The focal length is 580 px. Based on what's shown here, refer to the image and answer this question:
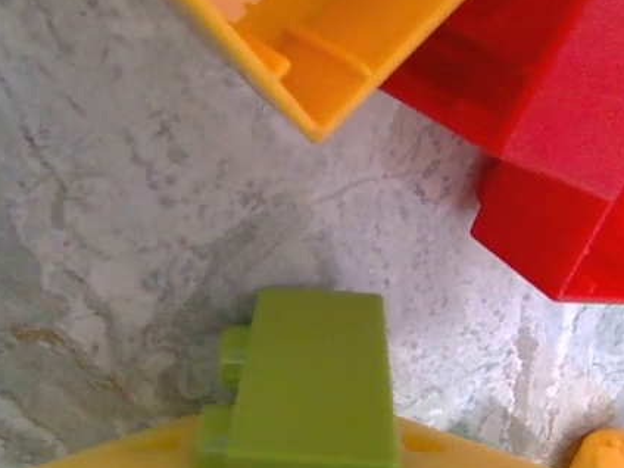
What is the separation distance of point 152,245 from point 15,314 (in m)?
0.020

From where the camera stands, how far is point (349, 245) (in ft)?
0.302

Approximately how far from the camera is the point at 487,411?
132 mm

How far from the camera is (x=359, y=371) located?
7.6 centimetres

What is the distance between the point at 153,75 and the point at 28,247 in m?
0.027

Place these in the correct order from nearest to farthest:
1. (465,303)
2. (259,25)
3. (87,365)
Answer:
(259,25)
(87,365)
(465,303)

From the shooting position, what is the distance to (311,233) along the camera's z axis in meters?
0.088

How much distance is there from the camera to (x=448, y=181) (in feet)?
0.307

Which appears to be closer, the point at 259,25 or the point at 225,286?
the point at 259,25

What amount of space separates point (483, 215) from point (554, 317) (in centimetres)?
4.4

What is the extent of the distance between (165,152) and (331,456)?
4.2 cm

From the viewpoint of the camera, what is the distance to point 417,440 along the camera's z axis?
80 millimetres

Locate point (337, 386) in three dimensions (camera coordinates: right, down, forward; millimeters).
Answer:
(3, 19, 73)

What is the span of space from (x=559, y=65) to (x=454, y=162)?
0.042 meters

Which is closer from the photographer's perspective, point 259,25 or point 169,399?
point 259,25

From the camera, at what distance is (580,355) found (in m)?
0.136

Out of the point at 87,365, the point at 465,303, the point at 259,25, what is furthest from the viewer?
the point at 465,303

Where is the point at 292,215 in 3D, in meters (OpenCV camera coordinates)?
(-0.003, -0.003, 0.085)

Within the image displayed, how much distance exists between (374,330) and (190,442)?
0.030 metres

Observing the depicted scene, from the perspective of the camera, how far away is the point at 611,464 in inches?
5.63

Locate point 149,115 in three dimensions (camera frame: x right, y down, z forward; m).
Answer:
(-0.020, -0.014, 0.069)

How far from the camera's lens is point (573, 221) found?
0.253 ft

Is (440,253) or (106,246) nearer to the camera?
(106,246)
